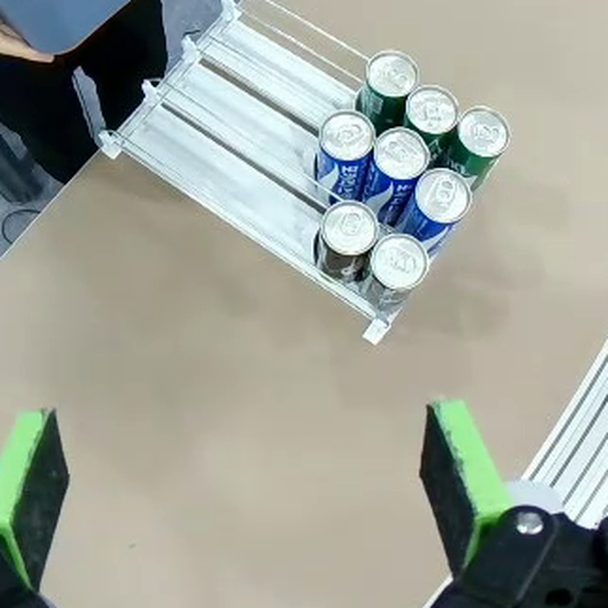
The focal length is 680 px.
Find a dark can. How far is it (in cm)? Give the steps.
Pixel: (348, 231)
Edge pixels: (322, 230), (369, 249)
Size in the image = √((369 - 322)² + (249 - 230)²) = 51 px
True size ≈ 4.6 cm
Distance from the camera = focal length × true size / size in the image = 680 × 4.6 / 51 = 61.3 cm
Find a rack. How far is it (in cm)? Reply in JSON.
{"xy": [227, 127], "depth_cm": 77.4}
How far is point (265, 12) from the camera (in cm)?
82.8
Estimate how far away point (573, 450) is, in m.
0.757
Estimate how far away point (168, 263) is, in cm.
72.8
